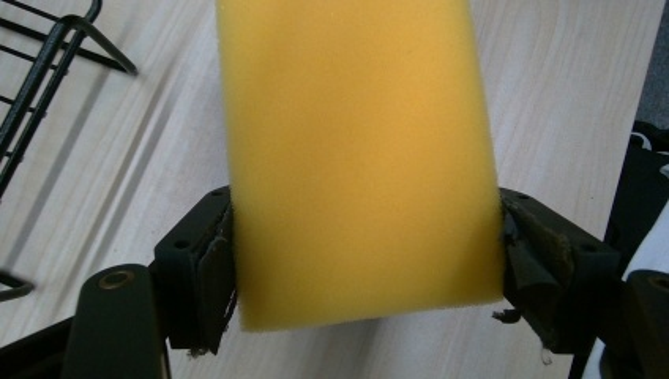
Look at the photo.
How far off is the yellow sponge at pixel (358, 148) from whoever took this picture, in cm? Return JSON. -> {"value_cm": 8.5}
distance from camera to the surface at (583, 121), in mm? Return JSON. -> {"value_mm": 160}
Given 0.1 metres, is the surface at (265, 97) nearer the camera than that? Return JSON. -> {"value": true}
